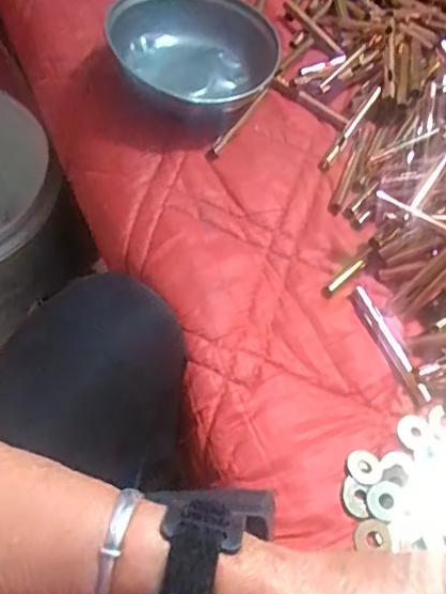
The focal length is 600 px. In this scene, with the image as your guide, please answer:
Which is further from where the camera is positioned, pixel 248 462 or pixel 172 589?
pixel 248 462

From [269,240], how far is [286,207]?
0.033 metres

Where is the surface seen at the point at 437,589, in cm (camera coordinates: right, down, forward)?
(8.9, 12.1, 26.1)

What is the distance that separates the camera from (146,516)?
27.4 centimetres

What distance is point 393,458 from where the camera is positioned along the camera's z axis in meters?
0.379

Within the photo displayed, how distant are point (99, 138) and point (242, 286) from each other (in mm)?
182

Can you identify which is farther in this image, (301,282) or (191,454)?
(301,282)

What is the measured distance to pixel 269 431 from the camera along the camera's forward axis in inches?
14.82

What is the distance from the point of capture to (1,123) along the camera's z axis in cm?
78.5

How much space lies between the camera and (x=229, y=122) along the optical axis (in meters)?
0.474

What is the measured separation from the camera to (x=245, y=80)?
0.515 m

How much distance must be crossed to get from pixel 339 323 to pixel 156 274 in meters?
0.131

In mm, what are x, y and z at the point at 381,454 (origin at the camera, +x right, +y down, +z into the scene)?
(97, 96, 380)

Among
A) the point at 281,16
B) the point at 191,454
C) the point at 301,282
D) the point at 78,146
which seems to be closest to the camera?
the point at 191,454

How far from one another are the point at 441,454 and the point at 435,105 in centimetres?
27.3

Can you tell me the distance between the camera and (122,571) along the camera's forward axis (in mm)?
261

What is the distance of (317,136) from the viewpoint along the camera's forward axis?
0.500m

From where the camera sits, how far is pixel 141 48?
1.627ft

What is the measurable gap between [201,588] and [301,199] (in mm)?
298

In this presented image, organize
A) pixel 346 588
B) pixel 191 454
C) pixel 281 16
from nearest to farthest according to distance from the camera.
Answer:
pixel 346 588
pixel 191 454
pixel 281 16

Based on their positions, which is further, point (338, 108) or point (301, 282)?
point (338, 108)

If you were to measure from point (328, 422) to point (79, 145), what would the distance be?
0.299 meters

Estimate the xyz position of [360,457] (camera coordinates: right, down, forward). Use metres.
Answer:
(0.083, 0.097, 0.376)
